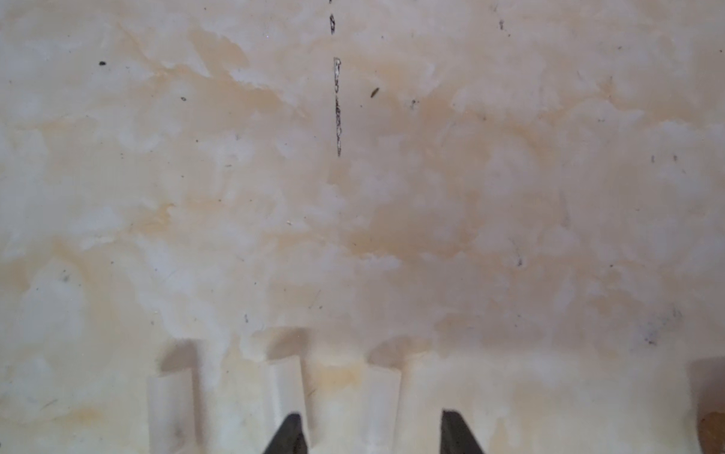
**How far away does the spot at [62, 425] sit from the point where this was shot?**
0.156 metres.

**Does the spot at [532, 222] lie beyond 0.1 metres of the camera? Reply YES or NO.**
YES.

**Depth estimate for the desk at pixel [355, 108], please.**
0.176 metres.

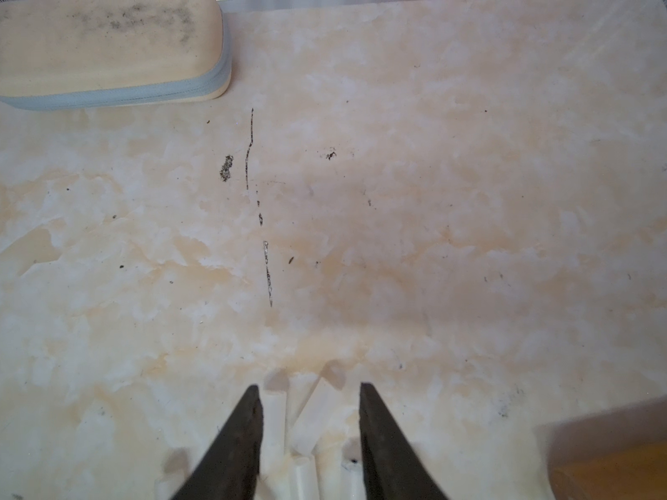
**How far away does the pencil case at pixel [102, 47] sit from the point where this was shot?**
0.175 metres.

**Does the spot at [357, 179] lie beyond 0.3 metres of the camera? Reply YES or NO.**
NO.

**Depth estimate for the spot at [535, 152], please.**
0.223 metres.

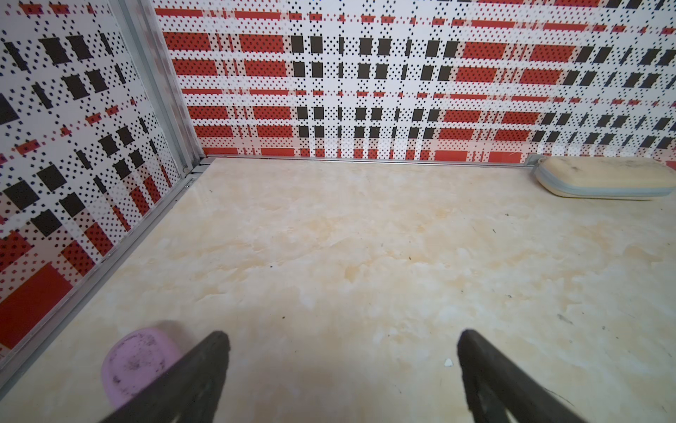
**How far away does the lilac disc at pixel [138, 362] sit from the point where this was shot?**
0.160 metres.

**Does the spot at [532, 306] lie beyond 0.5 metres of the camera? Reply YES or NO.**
NO.

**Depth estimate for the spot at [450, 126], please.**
0.468 metres.

